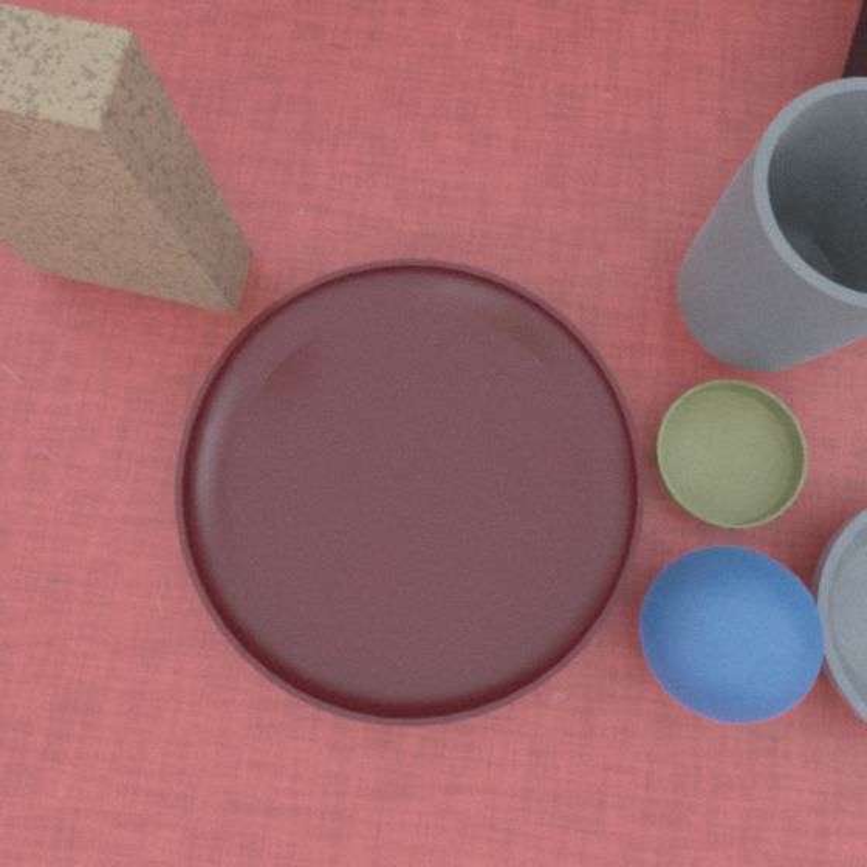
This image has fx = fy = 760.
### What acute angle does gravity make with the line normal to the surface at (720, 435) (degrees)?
0

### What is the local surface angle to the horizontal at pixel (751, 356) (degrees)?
86

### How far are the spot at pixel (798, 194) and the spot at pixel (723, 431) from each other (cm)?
9

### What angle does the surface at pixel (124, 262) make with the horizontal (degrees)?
90

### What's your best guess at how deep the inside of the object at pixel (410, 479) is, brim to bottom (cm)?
1

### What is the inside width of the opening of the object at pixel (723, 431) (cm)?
5

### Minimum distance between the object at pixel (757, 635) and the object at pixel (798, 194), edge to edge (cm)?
7

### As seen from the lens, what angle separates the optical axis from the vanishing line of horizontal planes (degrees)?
80

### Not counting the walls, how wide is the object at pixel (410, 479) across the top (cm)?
16

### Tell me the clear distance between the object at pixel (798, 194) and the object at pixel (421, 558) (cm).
4

